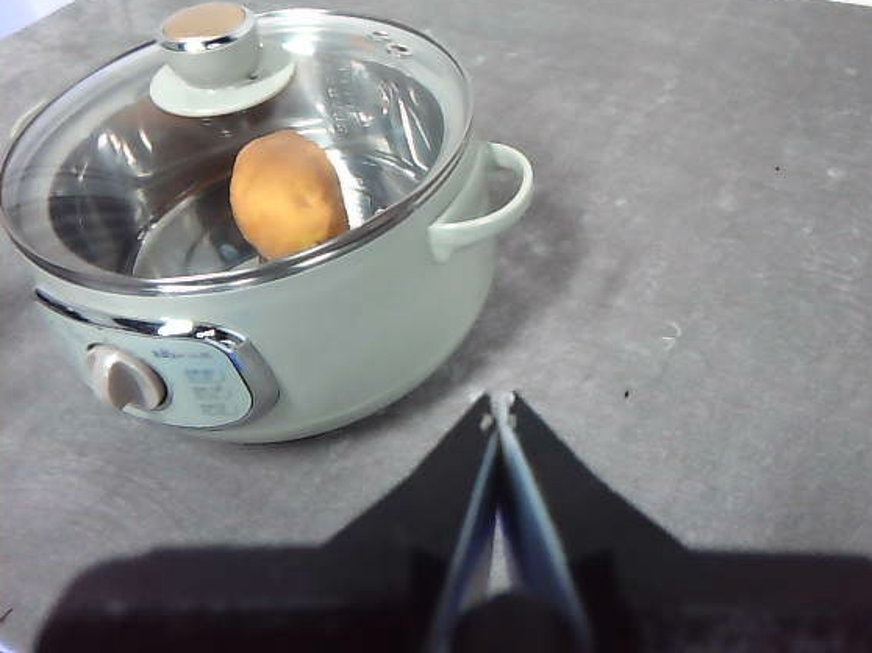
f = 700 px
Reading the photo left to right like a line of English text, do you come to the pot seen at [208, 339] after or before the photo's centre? before
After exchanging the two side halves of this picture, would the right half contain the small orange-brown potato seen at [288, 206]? yes
